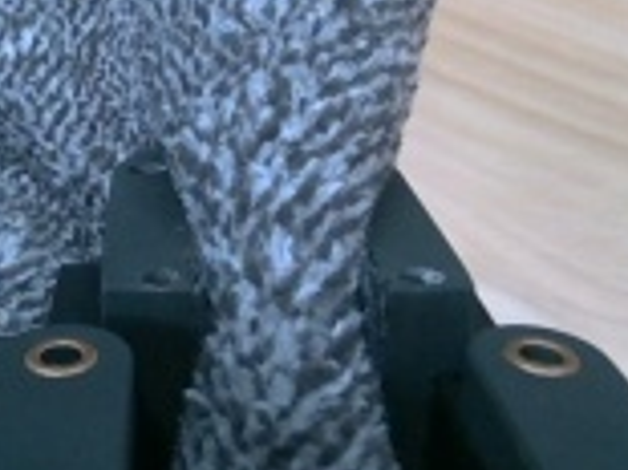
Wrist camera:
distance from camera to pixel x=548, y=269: 10.8 in.
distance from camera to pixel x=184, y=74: 3.4 in.
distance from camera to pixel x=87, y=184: 4.2 in.
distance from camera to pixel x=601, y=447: 2.6 in.
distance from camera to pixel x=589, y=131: 11.4 in.
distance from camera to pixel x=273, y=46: 3.3 in.
